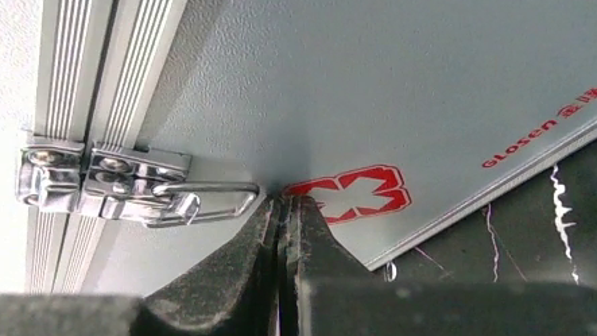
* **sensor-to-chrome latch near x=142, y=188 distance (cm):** 12
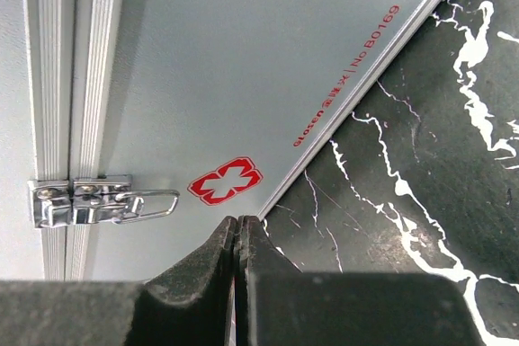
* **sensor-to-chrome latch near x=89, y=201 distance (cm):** 14
